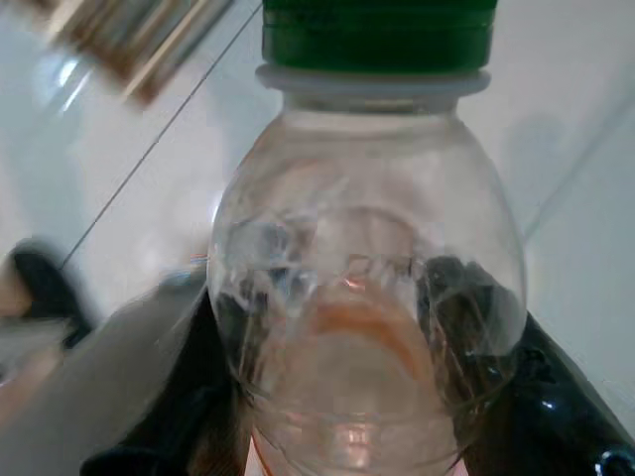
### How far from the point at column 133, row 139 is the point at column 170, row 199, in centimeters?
9.7 centimeters.

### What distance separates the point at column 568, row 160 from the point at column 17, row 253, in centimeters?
81.1 centimeters.

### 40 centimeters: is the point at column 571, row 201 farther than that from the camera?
Yes.

